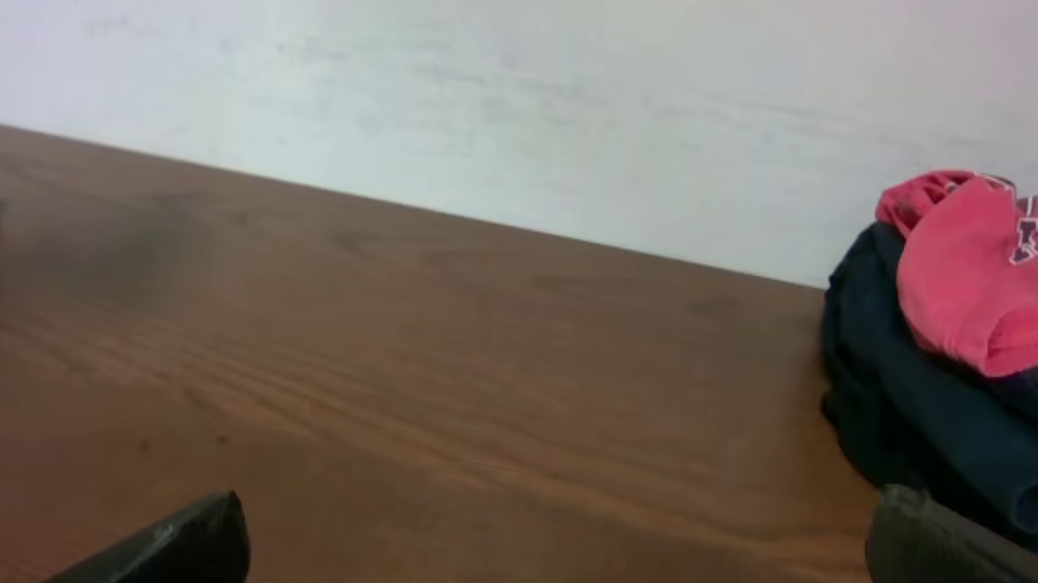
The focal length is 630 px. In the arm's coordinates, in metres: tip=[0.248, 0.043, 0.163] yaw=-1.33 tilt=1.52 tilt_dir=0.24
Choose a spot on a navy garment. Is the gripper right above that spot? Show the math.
Navy garment: at (1000, 442)
Where the gripper would land: below the picture
Error right in the picture ≈ 0.219 m
Error up in the picture ≈ 0.168 m
Picture right, in the arm's axes = (cos(yaw), sin(yaw)) = (cos(-1.33), sin(-1.33)) = (0.238, -0.971)
Picture up, in the arm's axes = (-sin(yaw), cos(yaw)) = (0.971, 0.238)
Move = error right * picture right + error up * picture up = 0.219 * (0.238, -0.971) + 0.168 * (0.971, 0.238) = (0.215, -0.173) m
Target = tip + move = (0.248, 0.043) + (0.215, -0.173) = (0.463, -0.130) m
Length of the move = sqrt(0.215^2 + (-0.173)^2) = 0.276 m
Lined up (within 0.02 m)? 0.276 >= 0.02, so no
